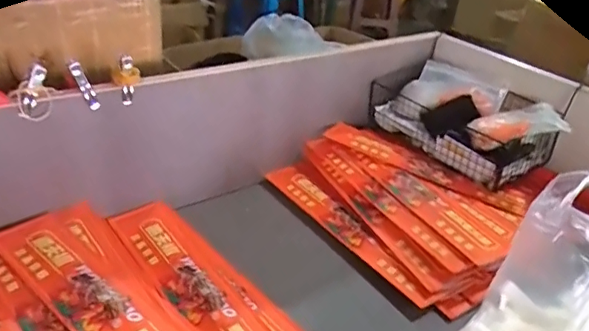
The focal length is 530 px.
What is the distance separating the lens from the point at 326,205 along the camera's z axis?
784 millimetres

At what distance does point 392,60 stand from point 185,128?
37.2 centimetres

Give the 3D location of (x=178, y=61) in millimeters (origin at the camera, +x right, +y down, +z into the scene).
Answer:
(-212, -190, 974)

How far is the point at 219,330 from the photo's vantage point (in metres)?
0.574

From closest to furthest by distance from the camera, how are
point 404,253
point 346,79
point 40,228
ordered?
point 40,228 < point 404,253 < point 346,79

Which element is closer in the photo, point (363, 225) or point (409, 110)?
point (363, 225)

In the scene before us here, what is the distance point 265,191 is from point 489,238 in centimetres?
33.2

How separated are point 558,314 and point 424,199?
0.259 metres

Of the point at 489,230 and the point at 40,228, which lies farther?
the point at 489,230

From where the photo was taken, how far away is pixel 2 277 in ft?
1.861

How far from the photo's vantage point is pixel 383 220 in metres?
0.735

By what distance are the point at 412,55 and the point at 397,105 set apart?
0.094m

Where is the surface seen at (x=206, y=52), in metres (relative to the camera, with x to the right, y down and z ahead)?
(-0.171, -0.220, 1.037)

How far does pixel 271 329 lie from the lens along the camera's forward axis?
58.8cm

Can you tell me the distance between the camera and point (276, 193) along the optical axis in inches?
32.29

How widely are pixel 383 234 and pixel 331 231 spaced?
0.071 meters

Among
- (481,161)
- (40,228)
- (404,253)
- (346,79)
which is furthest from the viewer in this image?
(346,79)

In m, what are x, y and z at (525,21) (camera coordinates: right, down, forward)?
(0.437, -0.273, 1.009)

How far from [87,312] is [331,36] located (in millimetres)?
819

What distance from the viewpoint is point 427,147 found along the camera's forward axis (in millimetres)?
844

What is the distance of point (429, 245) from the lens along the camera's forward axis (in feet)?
2.229

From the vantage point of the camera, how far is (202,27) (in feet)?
7.534

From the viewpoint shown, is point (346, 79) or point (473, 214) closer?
point (473, 214)
